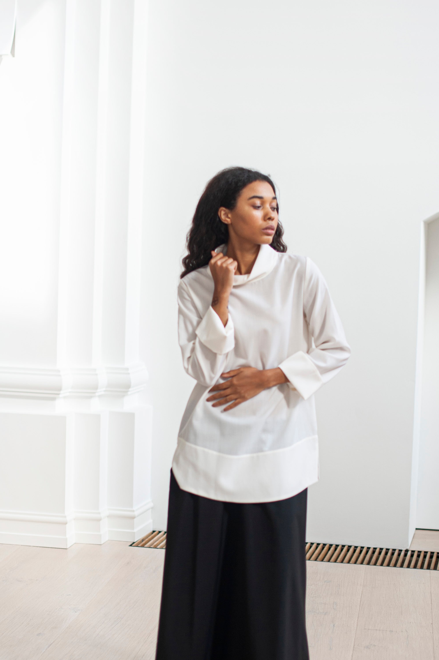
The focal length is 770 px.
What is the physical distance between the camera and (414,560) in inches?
146

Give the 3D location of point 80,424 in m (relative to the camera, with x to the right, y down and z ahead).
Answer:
(-0.71, 0.49, 3.90)

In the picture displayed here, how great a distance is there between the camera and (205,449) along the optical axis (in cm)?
198

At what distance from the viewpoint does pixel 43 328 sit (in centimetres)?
387

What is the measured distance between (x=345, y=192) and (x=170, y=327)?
46.1 inches

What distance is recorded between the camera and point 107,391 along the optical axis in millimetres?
3980

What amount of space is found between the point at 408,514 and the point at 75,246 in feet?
7.21

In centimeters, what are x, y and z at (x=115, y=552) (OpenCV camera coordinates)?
(-52, 110, 374)

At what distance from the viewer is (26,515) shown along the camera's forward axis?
384cm

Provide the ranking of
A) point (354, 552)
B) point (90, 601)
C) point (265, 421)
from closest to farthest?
point (265, 421), point (90, 601), point (354, 552)

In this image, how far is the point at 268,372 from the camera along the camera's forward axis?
1966 millimetres

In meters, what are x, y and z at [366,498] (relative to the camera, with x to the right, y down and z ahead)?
(0.77, 0.88, 3.94)

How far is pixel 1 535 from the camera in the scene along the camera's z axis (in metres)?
3.86

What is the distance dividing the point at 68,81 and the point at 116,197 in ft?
1.99

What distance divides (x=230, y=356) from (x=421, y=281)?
2207 mm

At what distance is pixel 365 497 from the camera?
394 centimetres

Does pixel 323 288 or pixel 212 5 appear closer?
pixel 323 288

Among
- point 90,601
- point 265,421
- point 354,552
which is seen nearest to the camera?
point 265,421

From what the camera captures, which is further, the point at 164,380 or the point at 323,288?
the point at 164,380

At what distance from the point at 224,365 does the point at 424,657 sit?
1.40 metres

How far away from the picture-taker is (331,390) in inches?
157

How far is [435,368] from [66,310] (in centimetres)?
202
